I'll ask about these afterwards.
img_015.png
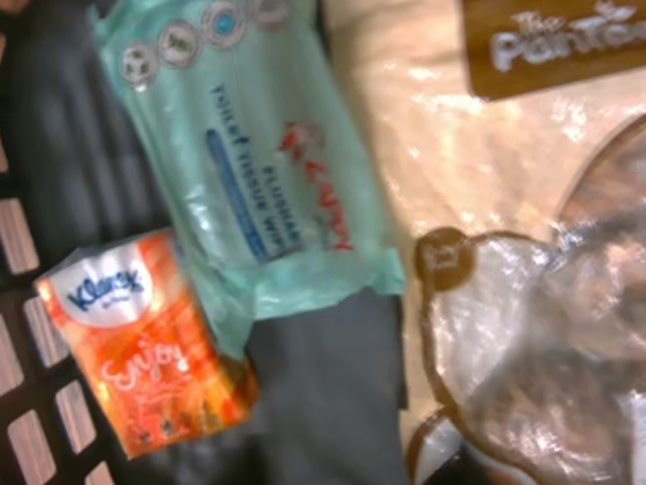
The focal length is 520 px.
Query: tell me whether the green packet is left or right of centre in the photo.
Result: left
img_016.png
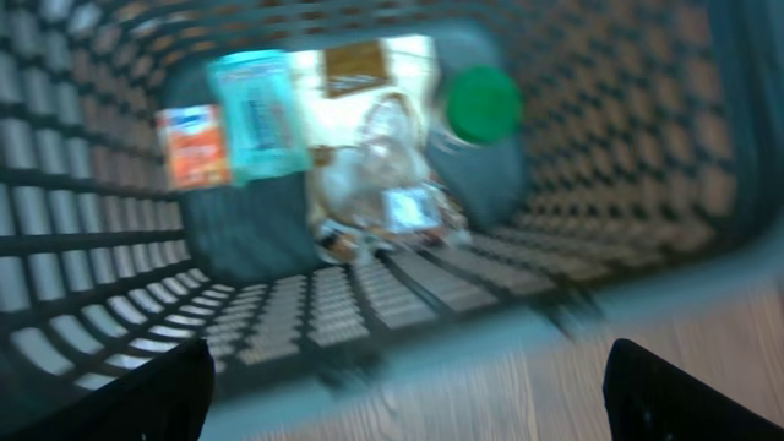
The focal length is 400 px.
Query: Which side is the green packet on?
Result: left
